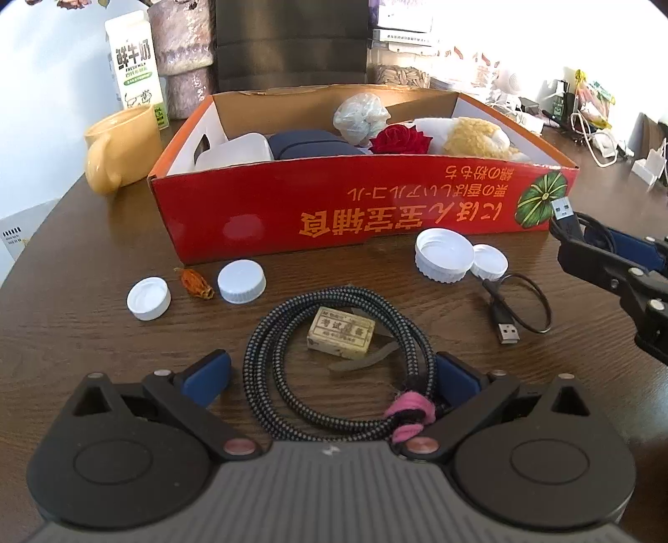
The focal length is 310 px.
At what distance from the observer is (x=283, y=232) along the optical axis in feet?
0.648

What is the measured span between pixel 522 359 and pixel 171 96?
0.628 meters

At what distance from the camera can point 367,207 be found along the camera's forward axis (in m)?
0.193

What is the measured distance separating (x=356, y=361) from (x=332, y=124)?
31.4 cm

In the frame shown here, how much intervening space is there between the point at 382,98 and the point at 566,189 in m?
0.248

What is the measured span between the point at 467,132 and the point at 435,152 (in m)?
0.035

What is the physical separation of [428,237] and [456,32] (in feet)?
1.900

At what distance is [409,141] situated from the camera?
0.758ft

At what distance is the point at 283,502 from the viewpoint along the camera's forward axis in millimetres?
43

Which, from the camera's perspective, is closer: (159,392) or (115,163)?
(159,392)

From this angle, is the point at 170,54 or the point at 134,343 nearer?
the point at 134,343

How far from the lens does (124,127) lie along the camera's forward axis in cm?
25.4

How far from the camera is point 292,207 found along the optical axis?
184 mm

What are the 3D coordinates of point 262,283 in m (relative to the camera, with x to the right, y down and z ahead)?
(-0.042, 0.003, 0.187)

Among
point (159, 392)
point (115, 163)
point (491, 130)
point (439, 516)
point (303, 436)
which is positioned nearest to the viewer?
point (439, 516)

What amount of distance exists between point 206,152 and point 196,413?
0.216 metres

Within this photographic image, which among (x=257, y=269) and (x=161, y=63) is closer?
(x=257, y=269)

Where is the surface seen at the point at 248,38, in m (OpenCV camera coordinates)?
(-0.138, -0.401, 0.391)

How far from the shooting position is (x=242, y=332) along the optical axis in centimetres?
16.9

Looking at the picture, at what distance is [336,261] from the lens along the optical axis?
20.9cm

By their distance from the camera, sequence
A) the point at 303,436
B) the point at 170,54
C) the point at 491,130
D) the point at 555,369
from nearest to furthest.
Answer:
1. the point at 303,436
2. the point at 555,369
3. the point at 491,130
4. the point at 170,54

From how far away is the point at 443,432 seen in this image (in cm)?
6.4

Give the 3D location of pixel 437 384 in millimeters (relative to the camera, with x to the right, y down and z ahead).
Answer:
(47, 47, 127)
